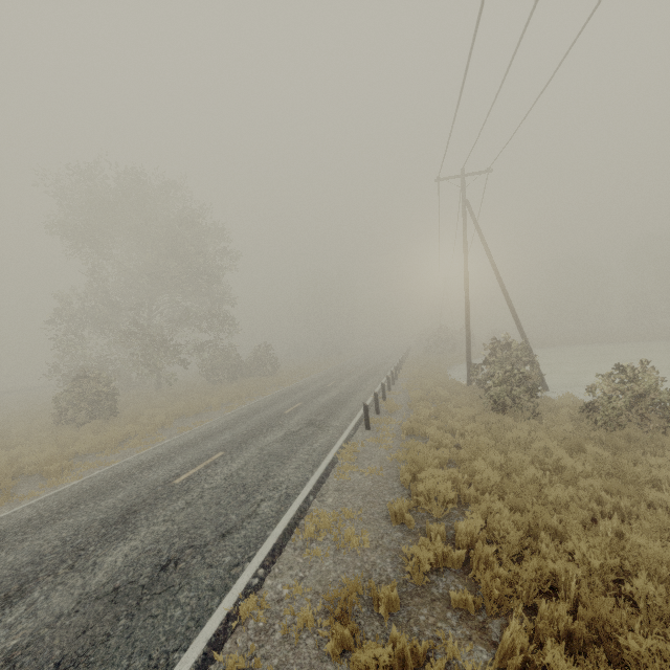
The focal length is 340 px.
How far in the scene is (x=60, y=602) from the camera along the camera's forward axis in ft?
16.0

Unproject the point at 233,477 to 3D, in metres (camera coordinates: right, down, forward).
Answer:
(-2.67, 3.77, 8.84)

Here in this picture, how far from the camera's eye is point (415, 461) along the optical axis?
826cm

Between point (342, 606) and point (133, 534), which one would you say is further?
point (133, 534)

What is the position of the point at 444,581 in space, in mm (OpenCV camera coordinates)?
(1623, 3657, 4969)

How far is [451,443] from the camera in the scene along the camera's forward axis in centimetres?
1056

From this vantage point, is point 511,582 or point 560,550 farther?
point 560,550

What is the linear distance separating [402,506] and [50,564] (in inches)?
247

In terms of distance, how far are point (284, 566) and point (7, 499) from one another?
361 inches

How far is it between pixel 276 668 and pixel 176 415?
16.8 meters

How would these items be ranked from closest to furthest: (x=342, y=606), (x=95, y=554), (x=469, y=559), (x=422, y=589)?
(x=342, y=606), (x=422, y=589), (x=469, y=559), (x=95, y=554)

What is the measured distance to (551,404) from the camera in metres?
13.2

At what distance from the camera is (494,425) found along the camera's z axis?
10.4 meters

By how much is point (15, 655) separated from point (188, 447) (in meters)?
8.02

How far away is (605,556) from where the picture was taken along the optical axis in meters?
5.07

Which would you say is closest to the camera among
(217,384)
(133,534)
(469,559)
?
(469,559)

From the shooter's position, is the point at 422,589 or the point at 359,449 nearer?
the point at 422,589

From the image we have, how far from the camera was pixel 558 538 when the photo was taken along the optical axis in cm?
594

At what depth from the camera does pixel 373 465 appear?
31.2 ft

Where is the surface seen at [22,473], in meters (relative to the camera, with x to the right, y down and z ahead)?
(-11.23, 4.98, 12.04)

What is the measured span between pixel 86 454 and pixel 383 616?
13789mm

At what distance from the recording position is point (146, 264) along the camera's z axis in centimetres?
2952
